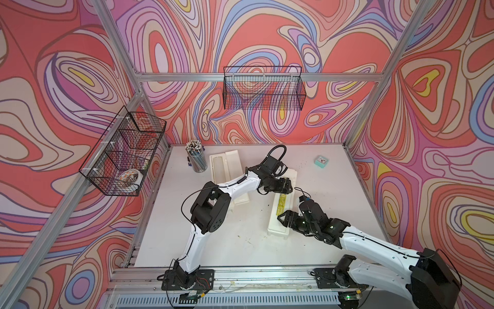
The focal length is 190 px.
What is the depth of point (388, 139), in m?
0.897
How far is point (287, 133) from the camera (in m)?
1.216
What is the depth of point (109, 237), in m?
0.757
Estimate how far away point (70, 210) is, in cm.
55.9
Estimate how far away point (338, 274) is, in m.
0.658
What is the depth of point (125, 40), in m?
0.795
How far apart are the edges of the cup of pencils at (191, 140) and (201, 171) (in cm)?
19.7
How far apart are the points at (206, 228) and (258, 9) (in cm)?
83.3
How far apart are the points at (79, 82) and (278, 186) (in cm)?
81.5
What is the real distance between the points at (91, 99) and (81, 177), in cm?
28.0
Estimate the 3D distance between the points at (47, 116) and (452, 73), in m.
1.242
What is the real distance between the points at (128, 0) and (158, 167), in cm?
78.7
